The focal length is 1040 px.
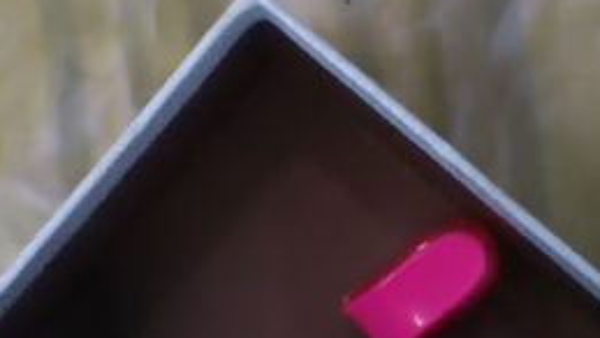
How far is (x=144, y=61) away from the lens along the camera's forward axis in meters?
0.285

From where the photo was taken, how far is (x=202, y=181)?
28.0cm

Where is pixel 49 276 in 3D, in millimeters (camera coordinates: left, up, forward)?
(65, -28, 277)

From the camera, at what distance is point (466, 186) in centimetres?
25.0

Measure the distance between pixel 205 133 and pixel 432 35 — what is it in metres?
0.066

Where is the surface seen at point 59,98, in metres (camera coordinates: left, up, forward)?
(0.064, 0.019, 0.285)

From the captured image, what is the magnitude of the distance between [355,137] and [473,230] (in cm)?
4.9

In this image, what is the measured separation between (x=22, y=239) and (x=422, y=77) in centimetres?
11.6

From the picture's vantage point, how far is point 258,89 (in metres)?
0.281

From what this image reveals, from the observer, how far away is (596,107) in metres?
0.277

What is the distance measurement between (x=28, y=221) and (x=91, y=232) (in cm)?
1.8

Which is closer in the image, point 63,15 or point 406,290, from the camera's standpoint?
point 406,290

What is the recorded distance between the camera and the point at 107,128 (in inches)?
11.18

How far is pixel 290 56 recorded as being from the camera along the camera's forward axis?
0.920ft

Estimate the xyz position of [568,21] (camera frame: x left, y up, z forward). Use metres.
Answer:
(-0.072, 0.039, 0.279)

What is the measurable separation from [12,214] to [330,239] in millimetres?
85

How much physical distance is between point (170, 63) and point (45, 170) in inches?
1.73

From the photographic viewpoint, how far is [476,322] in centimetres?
27.4

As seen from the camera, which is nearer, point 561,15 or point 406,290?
point 406,290

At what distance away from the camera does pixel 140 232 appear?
0.280 meters
